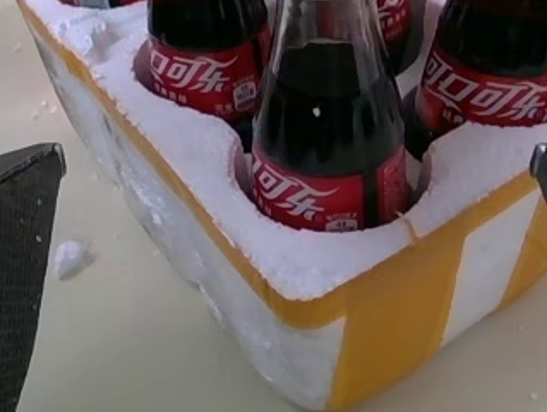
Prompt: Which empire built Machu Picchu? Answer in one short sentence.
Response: The Inca Empire built Machu Picchu.

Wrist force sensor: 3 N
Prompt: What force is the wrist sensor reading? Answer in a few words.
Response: 3 N

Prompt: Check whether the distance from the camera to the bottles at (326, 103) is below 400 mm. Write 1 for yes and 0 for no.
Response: 1

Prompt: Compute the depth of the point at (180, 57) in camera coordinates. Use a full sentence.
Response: The camera is separated from the point at (180, 57) by 244 mm.

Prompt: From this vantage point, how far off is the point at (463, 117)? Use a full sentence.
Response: The point at (463, 117) has a depth from the camera of 236 mm.

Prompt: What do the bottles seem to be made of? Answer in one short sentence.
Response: They seem to be made of clear glass.

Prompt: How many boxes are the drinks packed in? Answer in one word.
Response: One

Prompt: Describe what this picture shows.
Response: Several bottles of dark cola with red labels stand in a white foam box on a pale surface. The box has yellow tape around its edges and sides, and its foam is crumbling in places. Dark gripper parts show at the left and right edges of the picture.

